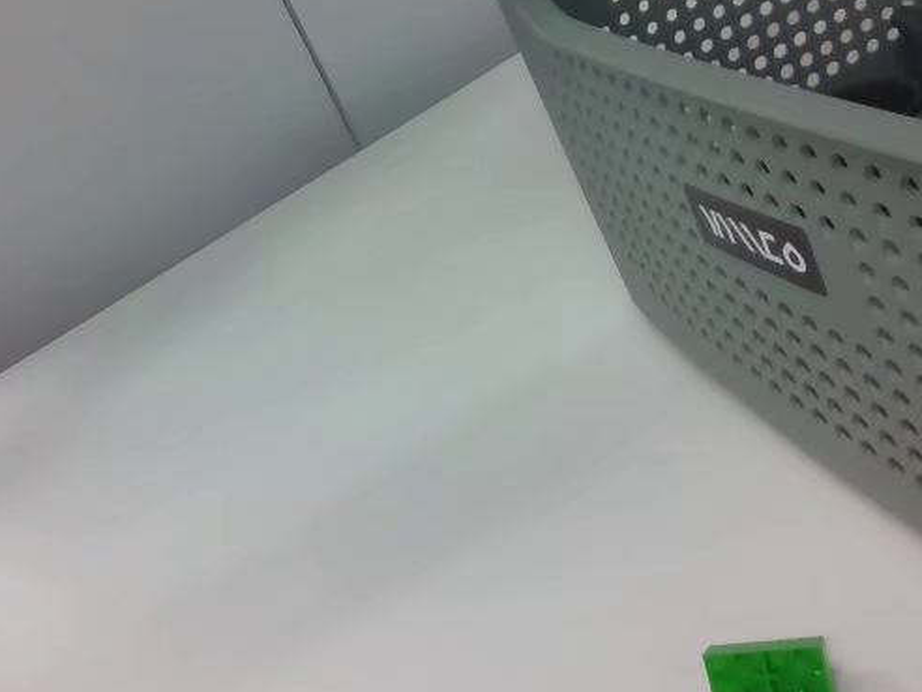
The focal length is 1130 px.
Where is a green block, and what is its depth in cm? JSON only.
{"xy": [761, 674], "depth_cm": 31.8}
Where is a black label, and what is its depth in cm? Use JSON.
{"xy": [765, 242], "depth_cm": 31.7}
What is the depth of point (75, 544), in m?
0.541
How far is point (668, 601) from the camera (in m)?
0.362
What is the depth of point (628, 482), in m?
0.410
